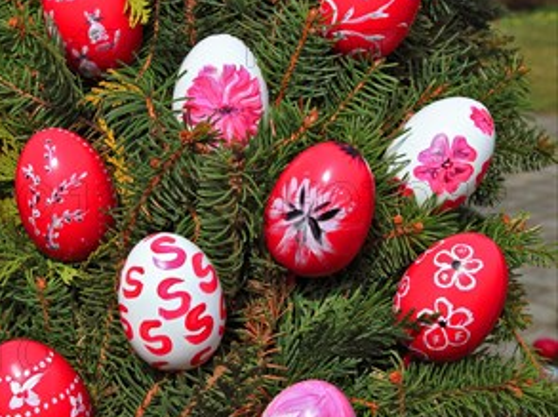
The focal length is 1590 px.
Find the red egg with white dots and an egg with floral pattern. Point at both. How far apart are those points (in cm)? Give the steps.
Red egg with white dots: pixel (31, 398), depth ≈ 63.9 cm
Egg with floral pattern: pixel (320, 210), depth ≈ 64.0 cm
Difference in the image plane ≈ 13.9 cm
Depth difference = 64.0 - 63.9 = 0.1 cm
Distance = √(difference in the image plane² + depth difference²) = √(13.9² + 0.1²) = 13.9 cm
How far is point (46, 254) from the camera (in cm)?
68.8
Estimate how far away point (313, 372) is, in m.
0.66
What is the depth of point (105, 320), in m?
0.67
